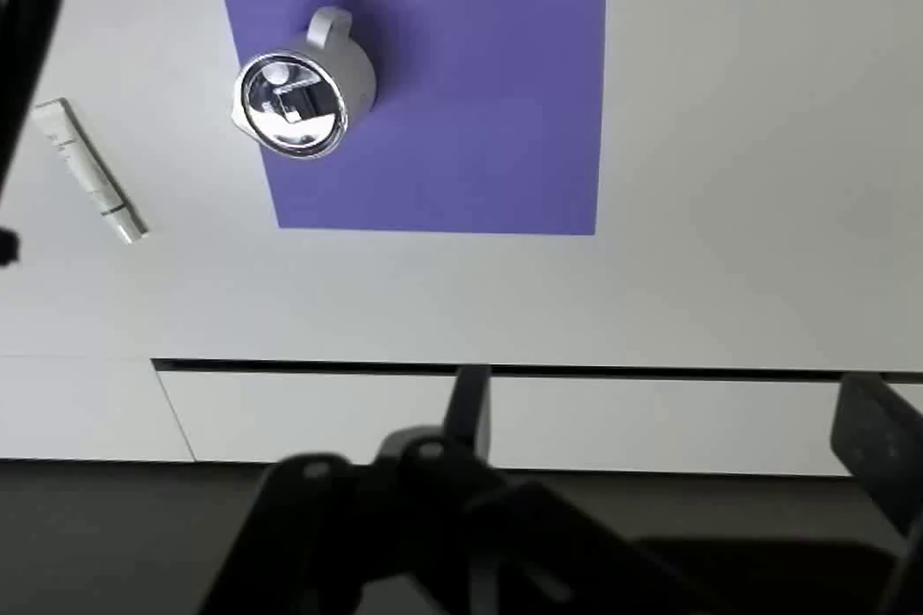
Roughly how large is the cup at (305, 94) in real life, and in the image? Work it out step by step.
Physical span ≈ 12.0 cm
Endpoints: (249, 136), (364, 51)
Apparent span = √((364 - 249)² + (136 - 51)²) = 143 px
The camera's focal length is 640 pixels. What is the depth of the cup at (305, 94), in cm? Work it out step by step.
Depth = focal length · physical span / apparent span = 640 · 12.0 / 143 = 53.7 cm
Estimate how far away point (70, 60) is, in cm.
58.5
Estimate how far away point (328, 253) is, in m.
0.689
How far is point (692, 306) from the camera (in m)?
0.710
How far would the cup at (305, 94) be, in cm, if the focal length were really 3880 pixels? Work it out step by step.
Depth = focal length · physical span / apparent span = 3880 · 12.0 / 143 = 325.6 cm
